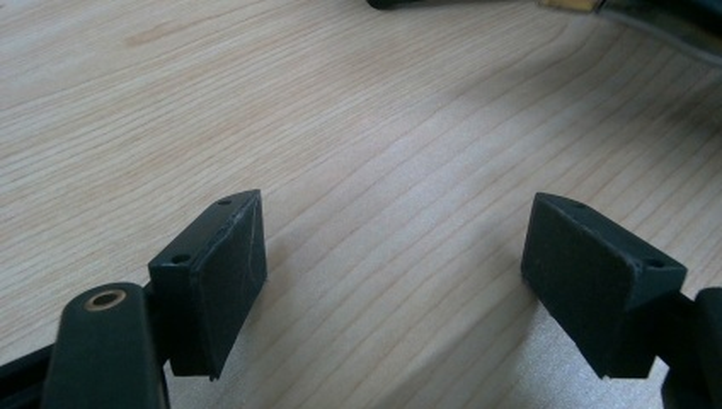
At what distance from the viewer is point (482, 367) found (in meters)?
0.093

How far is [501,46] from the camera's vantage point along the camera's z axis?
0.474 feet

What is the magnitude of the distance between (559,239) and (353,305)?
0.174 feet

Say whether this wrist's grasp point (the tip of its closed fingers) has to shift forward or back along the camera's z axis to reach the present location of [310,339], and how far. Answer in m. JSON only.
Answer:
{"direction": "back", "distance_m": 0.018}

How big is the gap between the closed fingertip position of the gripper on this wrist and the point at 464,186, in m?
0.026

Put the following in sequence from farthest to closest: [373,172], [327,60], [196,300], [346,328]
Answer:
[327,60] → [373,172] → [346,328] → [196,300]

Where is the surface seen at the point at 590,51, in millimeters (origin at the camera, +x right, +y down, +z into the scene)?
(90, -60, 144)

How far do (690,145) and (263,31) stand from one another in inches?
6.31

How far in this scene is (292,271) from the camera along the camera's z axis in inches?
4.08

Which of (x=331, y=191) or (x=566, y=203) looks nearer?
(x=566, y=203)

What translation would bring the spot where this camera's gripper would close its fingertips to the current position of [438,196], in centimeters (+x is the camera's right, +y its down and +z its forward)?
(1.4, -1.0, 0.1)

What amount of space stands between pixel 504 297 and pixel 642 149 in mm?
74

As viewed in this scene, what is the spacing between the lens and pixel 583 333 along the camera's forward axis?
0.072 m

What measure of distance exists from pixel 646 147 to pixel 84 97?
0.197 meters

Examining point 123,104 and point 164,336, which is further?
point 123,104

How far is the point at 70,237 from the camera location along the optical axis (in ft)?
0.354

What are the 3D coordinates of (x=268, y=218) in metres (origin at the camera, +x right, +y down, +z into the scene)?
(-0.028, 0.004, 0.111)

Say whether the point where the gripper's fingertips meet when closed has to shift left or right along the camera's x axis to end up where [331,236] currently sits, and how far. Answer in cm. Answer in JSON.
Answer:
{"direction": "left", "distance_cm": 1.8}

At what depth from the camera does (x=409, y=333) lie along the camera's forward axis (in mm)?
96

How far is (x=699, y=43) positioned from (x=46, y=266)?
0.180 meters

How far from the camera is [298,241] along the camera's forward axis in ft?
0.353

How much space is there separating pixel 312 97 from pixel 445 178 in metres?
0.055

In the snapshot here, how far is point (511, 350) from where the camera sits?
94 millimetres

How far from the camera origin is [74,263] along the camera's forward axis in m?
0.104

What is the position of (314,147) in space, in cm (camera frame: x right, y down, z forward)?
(-1.6, -1.9, 12.3)

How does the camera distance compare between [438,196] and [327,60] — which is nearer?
[438,196]

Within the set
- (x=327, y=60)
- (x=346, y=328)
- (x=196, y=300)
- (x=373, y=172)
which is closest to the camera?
(x=196, y=300)
